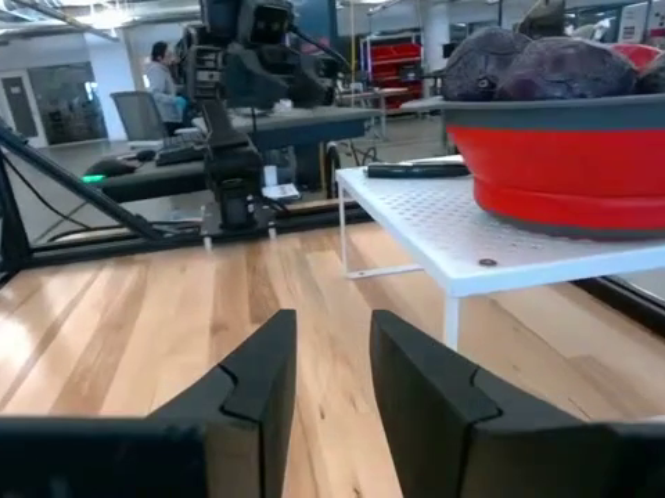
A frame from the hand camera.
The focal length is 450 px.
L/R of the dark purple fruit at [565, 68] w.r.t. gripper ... right
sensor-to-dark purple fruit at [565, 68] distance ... 21.5 cm
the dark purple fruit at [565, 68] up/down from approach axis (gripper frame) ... up by 6.3 cm
